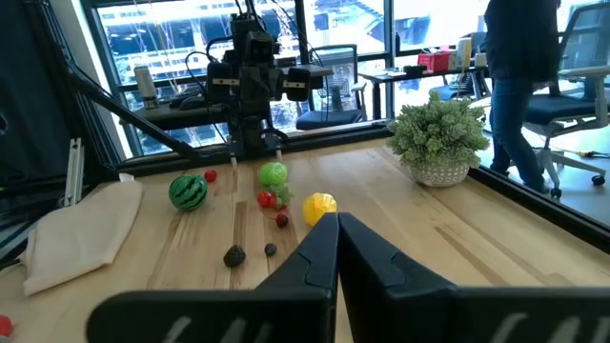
How far the fingers are from the small round red toy tomato @ (5,320) (cm)? Digits only.
39.0
The red berry @ (282,218) - right of the hand or not? (yes/no)
No.
Going 14 cm along the direction the fingers point: short of the red berry @ (282,218) still? (yes/no)
Yes.
